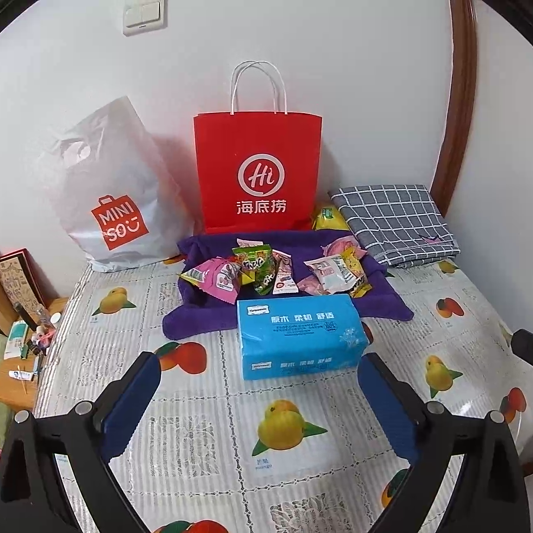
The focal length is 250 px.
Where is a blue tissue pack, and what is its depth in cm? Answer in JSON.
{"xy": [300, 333], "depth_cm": 28.2}
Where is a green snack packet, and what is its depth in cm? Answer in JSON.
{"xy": [257, 260], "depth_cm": 39.5}
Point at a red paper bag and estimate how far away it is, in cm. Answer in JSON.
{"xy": [257, 160], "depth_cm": 40.3}
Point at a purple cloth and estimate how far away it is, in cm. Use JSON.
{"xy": [202, 313], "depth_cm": 33.8}
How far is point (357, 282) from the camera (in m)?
0.388
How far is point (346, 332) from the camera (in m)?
0.284
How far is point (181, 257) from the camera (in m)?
0.493
